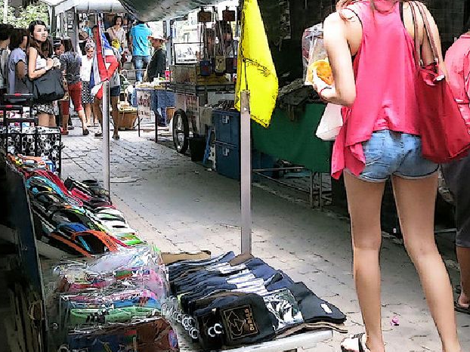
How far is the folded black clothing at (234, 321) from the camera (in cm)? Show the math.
Endpoints: (194, 321), (275, 321)
Actual size ≈ 27.3 cm
Size in the image = 275 − 194 = 81 px
Focal length ≈ 690 px
Depth = focal length × actual size ÷ size in the image = 690 × 27.3 ÷ 81 = 232.6 cm
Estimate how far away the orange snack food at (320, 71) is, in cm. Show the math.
Endpoints: (307, 73), (332, 73)
Actual size ≈ 12.7 cm
Size in the image = 332 − 307 = 25 px
Depth = focal length × actual size ÷ size in the image = 690 × 12.7 ÷ 25 = 350.5 cm
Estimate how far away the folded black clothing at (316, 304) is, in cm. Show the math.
Endpoints: (289, 285), (342, 323)
Actual size ≈ 24.2 cm
Size in the image = √((342 − 289)² + (323 − 285)²) = 65 px
Depth = focal length × actual size ÷ size in the image = 690 × 24.2 ÷ 65 = 256.9 cm
